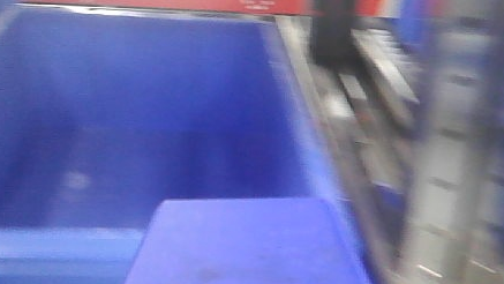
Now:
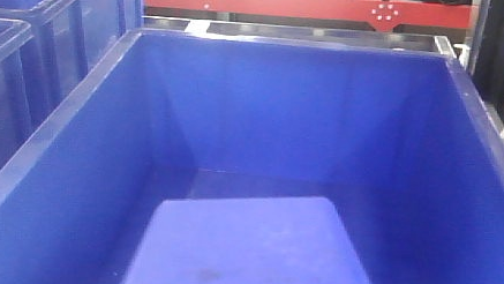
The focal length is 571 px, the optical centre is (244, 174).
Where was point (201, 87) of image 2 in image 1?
[73, 57]
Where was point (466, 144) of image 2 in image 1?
[278, 84]
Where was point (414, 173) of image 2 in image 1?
[256, 119]
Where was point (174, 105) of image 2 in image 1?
[51, 74]
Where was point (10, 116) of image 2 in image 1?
out of view
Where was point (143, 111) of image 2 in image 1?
[23, 79]
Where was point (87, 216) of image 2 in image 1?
out of view
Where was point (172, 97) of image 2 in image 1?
[48, 67]
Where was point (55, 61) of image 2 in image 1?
out of view
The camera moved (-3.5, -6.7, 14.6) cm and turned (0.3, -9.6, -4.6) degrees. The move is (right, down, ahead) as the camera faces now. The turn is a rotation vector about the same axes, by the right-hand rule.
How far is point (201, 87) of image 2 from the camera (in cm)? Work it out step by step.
Match in image 1: (73, 57)
Lens distortion: small
Without the rotation = (73, 57) rotated by (-0.3, 9.6, 4.6) degrees = (183, 55)
Parallax in y = 55 − 87 = -32 px
Pixels from centre = 55 − 174 = -119 px
Depth = (focal length × move down − pixels from centre × move ahead) ÷ parallax = (571 × (-6.7) − (-119) × 14.6) ÷ (-32) = (-3825.7 − (-1737.4)) ÷ (-32) = -2088.3 ÷ (-32) = 65.3 cm
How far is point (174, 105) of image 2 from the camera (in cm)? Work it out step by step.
Match in image 1: (51, 74)
Lens distortion: small
Without the rotation = (51, 74) rotated by (-0.3, 9.6, 4.6) degrees = (161, 70)
Parallax in y = 70 − 105 = -35 px
Pixels from centre = 70 − 174 = -104 px
Depth = (focal length × move down − pixels from centre × move ahead) ÷ parallax = (571 × (-6.7) − (-104) × 14.6) ÷ (-35) = (-3825.7 − (-1518.4)) ÷ (-35) = -2307.3 ÷ (-35) = 65.9 cm
